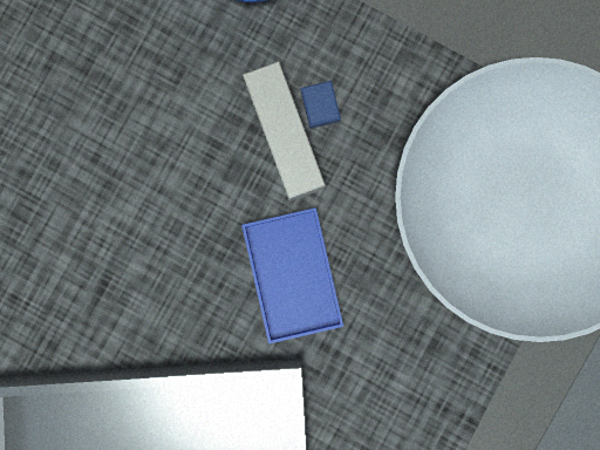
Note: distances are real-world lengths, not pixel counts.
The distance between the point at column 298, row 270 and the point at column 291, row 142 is 8.3 cm.
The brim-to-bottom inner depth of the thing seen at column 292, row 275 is 0.8 cm.
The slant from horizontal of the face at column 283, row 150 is 0°.
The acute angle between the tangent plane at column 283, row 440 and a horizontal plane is 0°.
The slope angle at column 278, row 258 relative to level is 0°.
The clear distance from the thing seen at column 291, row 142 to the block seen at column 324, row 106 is 0.5 cm.
